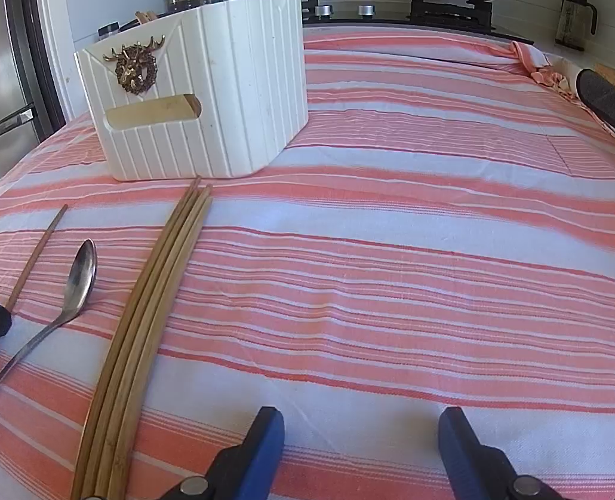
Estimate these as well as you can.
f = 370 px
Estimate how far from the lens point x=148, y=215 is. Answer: 9.1 inches
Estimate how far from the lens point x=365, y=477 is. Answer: 3.9 inches
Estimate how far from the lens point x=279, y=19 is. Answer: 8.9 inches
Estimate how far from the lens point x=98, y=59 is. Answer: 8.3 inches
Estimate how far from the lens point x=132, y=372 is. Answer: 5.4 inches
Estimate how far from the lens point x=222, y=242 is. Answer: 7.8 inches
